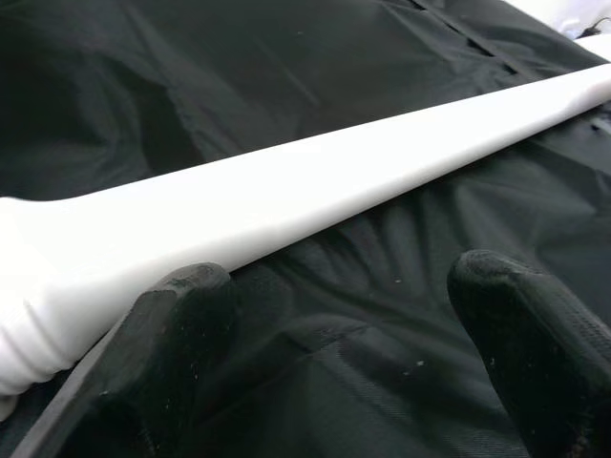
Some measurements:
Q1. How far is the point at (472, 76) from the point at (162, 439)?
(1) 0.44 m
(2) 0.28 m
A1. 2

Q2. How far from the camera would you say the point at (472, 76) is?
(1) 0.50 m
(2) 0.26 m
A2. 2

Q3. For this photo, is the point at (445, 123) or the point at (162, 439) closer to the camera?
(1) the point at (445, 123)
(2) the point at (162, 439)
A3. 2

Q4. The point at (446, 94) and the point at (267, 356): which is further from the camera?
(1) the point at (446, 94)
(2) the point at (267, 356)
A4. 1

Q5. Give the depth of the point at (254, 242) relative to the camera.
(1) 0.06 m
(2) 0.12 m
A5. 2

